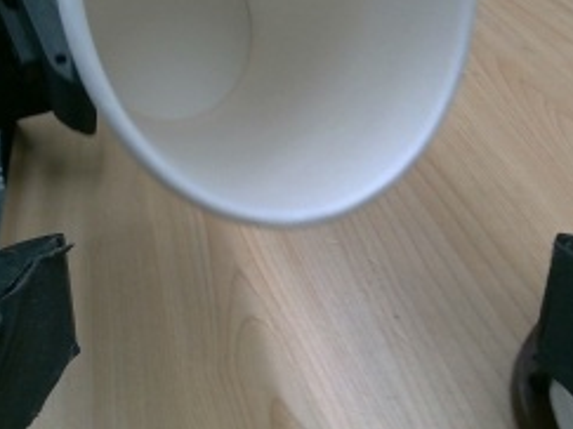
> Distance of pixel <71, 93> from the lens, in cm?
13.3 cm
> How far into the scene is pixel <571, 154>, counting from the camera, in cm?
31.9 cm
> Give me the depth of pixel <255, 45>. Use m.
0.172 m
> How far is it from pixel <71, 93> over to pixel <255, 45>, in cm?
6.5 cm
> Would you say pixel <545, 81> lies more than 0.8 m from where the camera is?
no
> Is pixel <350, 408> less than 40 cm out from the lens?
yes
